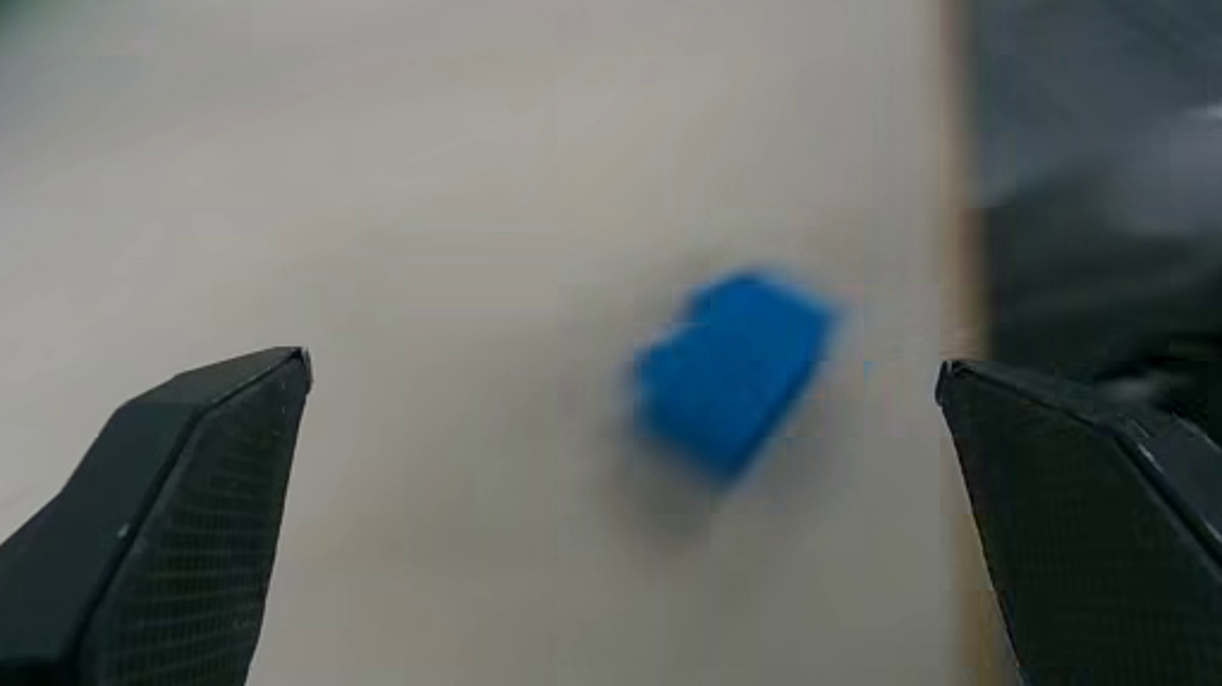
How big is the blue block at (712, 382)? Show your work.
Real size ≈ 3.5 cm
Opposite edges: (662, 447), (789, 285)
Size in pixels = √((789 − 662)² + (447 − 285)²) = 206 px
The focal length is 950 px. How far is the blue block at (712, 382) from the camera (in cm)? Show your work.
Depth = focal length × real size / size in pixels = 950 × 3.5 / 206 = 16.1 cm
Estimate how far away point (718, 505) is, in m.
0.150
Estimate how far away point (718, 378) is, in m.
0.154
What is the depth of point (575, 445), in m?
0.156
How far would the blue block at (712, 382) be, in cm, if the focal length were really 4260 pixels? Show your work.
Depth = focal length × real size / size in pixels = 4260 × 3.5 / 206 = 72.4 cm
